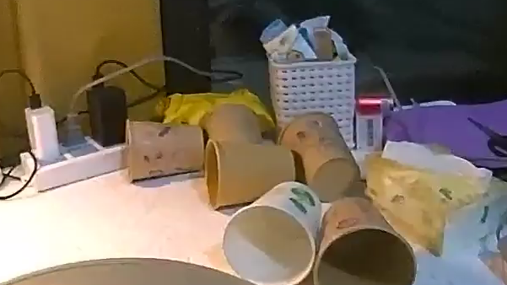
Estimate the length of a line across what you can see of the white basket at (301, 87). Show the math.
True span ≈ 10.1 cm
Edges: (272, 101), (353, 101)
Apparent span = 353 − 272 = 81 px
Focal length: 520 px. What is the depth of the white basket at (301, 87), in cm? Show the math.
Depth = focal length × true span / apparent span = 520 × 10.1 / 81 = 64.8 cm
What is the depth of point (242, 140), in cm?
56.3
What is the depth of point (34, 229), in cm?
50.6
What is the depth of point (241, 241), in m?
0.418
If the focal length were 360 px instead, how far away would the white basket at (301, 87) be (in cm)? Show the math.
Depth = focal length × true span / apparent span = 360 × 10.1 / 81 = 44.9 cm
